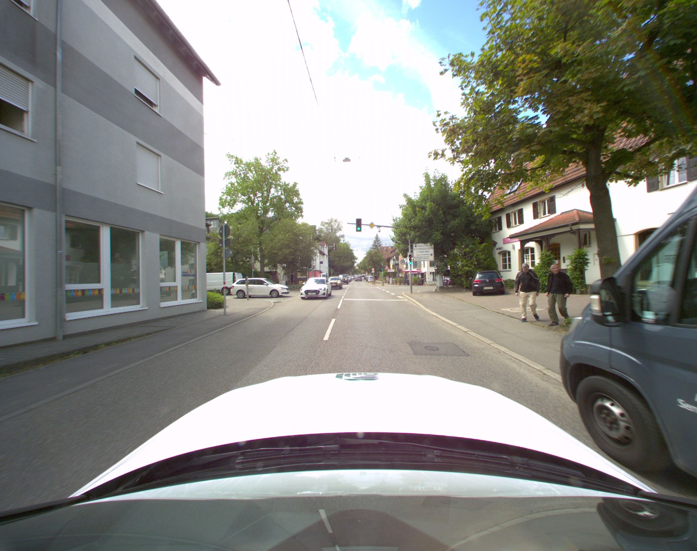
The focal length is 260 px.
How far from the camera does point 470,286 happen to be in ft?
63.8

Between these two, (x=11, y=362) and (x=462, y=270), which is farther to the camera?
(x=462, y=270)

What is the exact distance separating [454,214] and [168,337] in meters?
19.2

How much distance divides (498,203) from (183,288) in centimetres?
1206

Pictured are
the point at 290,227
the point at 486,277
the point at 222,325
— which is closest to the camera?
the point at 222,325

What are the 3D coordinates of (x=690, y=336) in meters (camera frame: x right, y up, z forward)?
(2.05, -0.37, 1.58)

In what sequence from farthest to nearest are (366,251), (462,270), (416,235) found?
(366,251)
(416,235)
(462,270)

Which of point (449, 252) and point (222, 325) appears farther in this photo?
point (449, 252)

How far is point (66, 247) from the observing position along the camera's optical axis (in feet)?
21.7

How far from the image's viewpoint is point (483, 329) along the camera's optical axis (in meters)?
7.21

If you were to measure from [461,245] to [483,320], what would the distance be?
41.5 feet

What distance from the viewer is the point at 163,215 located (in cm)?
977

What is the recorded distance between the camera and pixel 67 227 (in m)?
6.66

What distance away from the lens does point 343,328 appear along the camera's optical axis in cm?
767

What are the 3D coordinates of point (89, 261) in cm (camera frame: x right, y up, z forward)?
(-961, 46, 950)

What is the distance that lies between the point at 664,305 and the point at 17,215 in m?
11.1

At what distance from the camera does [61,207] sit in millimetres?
6396

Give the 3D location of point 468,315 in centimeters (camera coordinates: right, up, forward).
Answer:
(431, -153, 975)

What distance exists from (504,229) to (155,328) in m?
21.5

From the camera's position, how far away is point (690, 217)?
5.31 feet

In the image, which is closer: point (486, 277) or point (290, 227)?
point (486, 277)

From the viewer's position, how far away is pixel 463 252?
1963 centimetres

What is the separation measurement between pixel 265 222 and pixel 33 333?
110ft
